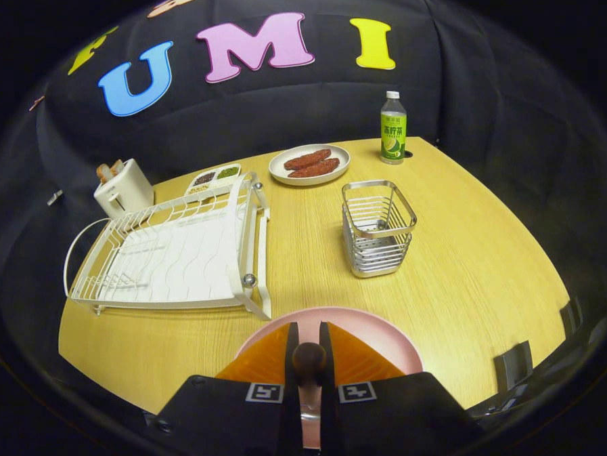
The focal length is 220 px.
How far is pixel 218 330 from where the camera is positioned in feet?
0.83

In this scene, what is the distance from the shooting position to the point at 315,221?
1.263 ft

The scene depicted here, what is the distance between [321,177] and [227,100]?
1.528 feet

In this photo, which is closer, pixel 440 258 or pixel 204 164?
pixel 440 258

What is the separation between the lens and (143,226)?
489 mm

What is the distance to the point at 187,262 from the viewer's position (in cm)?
35.8

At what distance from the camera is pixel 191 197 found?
40.1 cm

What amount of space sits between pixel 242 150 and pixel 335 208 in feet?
1.59

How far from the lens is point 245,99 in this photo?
58.3 centimetres

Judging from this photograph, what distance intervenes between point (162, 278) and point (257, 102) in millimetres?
632

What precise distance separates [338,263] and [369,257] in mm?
64

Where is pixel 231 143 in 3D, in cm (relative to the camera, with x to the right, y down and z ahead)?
(-24.7, -33.1, 68.2)

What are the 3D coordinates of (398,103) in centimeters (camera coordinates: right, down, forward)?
(20.9, -32.5, 39.0)

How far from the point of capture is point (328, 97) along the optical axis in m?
0.62

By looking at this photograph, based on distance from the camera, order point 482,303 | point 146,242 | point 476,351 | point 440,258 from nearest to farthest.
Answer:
point 476,351 → point 482,303 → point 440,258 → point 146,242

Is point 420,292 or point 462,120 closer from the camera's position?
point 420,292

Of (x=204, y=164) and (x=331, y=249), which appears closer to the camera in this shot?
(x=331, y=249)

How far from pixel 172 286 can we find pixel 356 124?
777 millimetres

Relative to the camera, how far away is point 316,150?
0.57 metres

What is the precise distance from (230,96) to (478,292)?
825mm

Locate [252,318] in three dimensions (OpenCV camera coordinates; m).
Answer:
(-0.067, 0.133, 0.260)

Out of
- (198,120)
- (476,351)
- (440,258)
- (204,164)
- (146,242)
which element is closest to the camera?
(476,351)

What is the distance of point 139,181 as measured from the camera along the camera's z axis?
0.49m
